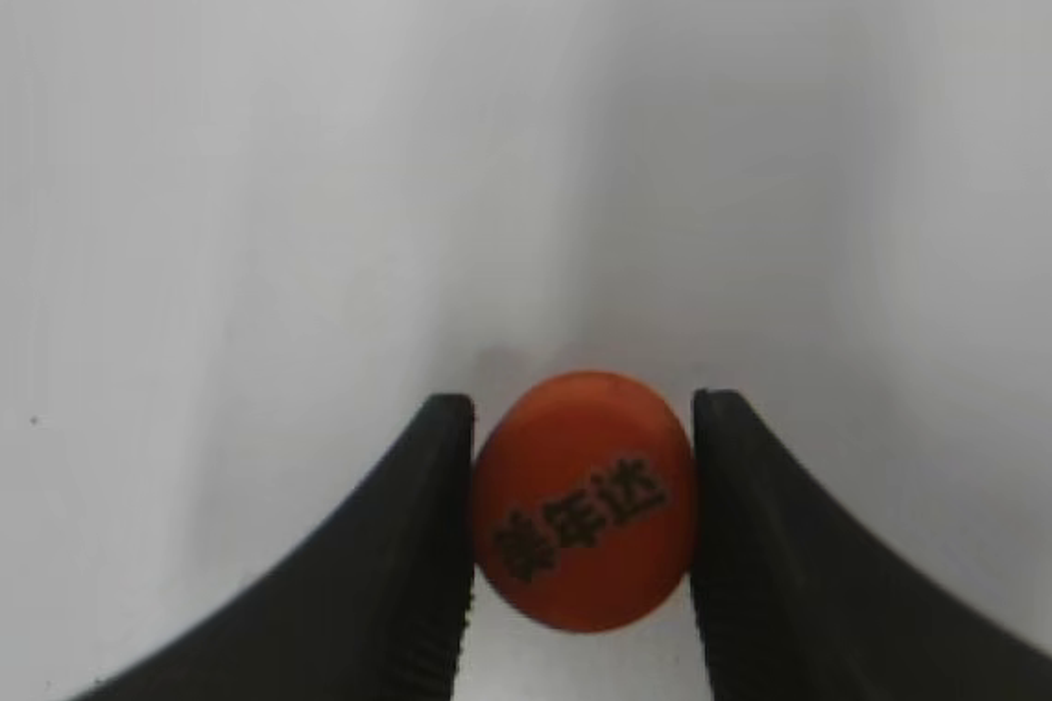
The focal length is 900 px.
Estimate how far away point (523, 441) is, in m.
0.11
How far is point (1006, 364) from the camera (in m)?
0.14
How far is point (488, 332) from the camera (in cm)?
14.6
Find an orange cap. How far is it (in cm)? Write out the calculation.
Location: (584, 497)
Endpoints: (584, 373), (584, 631)
Size in pixels = 631 - 373 = 258 px
True size ≈ 3.2 cm
Distance from the camera = focal length · true size / size in pixels = 900 · 3.2 / 258 = 11.2 cm
